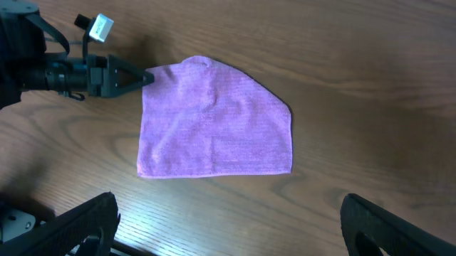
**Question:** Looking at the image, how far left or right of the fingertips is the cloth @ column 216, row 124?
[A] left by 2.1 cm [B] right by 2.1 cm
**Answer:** [A]

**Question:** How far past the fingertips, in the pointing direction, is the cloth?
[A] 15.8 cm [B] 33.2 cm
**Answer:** [B]

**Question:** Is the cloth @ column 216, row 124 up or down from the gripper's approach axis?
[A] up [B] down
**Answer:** [B]

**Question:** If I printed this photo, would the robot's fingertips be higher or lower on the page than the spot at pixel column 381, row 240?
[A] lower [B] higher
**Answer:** [B]

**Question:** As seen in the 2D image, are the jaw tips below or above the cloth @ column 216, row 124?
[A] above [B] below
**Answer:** [B]

